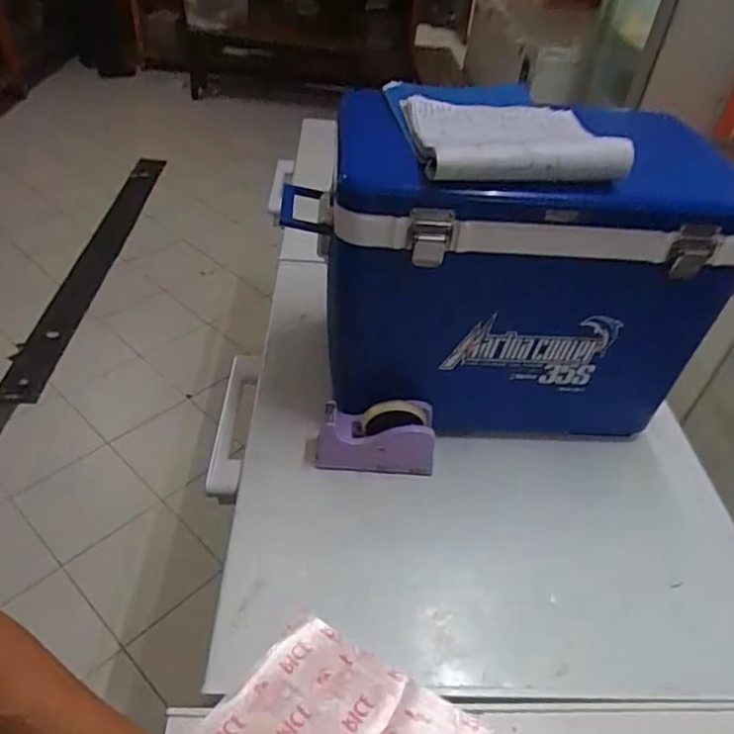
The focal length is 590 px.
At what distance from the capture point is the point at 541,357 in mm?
757

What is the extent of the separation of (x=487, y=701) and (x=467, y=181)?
532mm

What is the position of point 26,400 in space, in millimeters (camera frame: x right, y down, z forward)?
(-1200, 117, 2086)

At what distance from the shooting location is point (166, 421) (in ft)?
6.848

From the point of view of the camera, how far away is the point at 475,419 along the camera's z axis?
835 mm

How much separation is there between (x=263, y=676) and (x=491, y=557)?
29.6cm

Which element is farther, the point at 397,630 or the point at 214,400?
the point at 214,400

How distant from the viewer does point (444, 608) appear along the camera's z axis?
0.675 m

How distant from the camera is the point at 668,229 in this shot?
630 mm

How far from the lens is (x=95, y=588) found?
1588mm

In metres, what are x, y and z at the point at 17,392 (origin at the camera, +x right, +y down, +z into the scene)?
(-1.247, 0.090, 2.113)

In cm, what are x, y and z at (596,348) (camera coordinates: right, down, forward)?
(28.9, -2.3, 74.9)

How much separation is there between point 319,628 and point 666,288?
1.790 ft

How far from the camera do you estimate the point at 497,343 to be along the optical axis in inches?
29.14

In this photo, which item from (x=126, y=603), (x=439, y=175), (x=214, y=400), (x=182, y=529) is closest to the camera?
(x=439, y=175)

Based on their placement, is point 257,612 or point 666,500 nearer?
point 257,612

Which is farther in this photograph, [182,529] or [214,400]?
[214,400]

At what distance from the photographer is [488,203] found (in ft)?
2.021

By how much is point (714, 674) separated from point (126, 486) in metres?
1.640

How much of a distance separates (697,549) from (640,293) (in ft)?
1.143

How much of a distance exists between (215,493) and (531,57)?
2472 millimetres

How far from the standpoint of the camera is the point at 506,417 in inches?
32.71

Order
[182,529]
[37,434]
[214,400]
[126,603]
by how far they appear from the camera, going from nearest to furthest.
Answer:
[126,603], [182,529], [37,434], [214,400]
